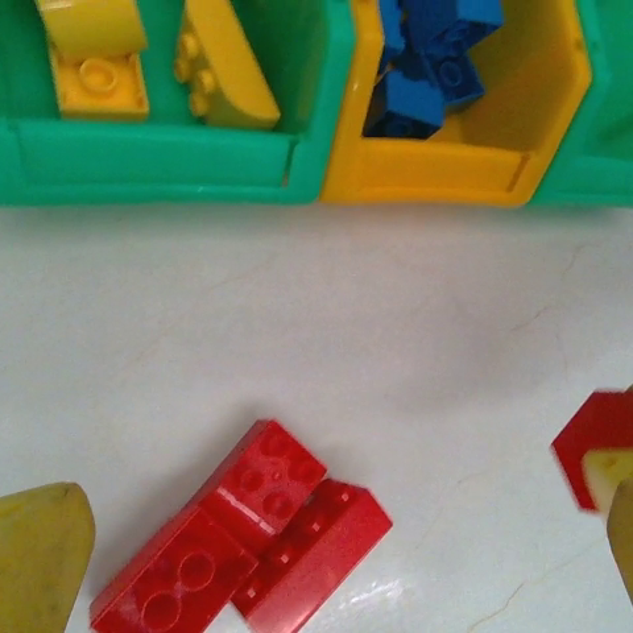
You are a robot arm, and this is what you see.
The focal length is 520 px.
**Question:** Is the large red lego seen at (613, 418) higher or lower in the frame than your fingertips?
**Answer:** higher

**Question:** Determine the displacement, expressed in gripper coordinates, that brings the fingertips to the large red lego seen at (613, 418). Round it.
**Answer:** 4in right, 2in down, 3in forward

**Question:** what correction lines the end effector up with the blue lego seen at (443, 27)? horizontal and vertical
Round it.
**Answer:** 2in right, 4in up

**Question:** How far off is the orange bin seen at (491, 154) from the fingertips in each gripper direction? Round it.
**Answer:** 3in right, 1in up, 7in forward

